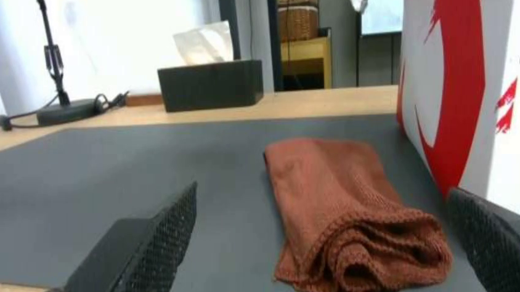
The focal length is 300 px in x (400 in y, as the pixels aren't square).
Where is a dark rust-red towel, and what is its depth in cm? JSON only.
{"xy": [355, 245], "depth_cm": 15.8}
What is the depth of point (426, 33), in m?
0.252
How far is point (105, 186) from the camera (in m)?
0.372
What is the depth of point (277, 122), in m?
0.558
